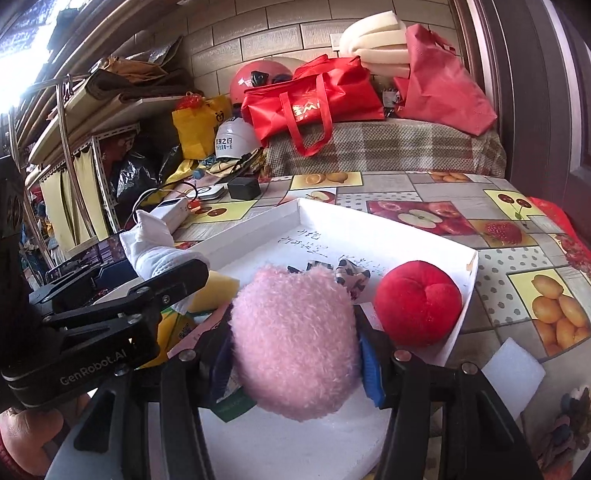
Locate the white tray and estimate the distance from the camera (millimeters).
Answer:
[393,226], 238 millimeters

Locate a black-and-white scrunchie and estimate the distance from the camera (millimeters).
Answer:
[348,274], 193 millimeters

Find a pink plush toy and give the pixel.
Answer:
(296, 341)

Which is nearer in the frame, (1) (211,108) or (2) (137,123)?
(1) (211,108)

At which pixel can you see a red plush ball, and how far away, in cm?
(418, 301), 13.5 cm

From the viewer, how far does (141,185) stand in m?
0.82

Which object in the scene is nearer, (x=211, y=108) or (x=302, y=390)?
(x=302, y=390)

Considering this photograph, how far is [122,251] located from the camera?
0.852 ft

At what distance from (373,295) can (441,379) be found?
0.15 m

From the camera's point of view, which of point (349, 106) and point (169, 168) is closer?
point (349, 106)

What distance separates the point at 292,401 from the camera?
0.07 metres

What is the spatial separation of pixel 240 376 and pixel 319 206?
0.841 feet

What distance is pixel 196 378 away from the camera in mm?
68

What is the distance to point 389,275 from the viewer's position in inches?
6.26

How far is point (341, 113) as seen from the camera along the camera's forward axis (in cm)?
57.7

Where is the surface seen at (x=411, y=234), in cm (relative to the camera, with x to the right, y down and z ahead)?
(11.8, -0.7, 22.3)

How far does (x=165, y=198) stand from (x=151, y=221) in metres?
0.91

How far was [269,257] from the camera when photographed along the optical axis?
0.28 meters

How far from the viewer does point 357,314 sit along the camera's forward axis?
10.4cm

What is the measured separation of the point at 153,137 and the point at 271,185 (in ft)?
2.93

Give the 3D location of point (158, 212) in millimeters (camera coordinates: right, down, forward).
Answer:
(-260, -54, 400)
